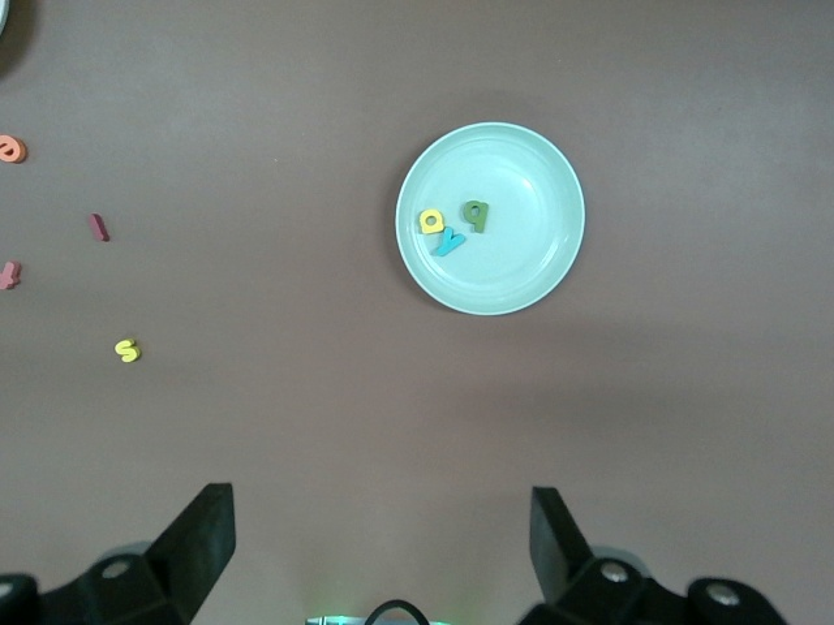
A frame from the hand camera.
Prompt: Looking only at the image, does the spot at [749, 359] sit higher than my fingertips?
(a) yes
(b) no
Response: (a)

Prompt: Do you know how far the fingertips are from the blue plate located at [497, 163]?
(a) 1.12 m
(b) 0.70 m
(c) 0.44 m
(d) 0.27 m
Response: (c)

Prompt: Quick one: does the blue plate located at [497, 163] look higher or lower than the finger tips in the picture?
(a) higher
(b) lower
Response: (a)

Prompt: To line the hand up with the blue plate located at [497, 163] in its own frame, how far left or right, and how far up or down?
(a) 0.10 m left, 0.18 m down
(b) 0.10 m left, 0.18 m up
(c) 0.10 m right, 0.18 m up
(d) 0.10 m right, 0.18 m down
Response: (c)

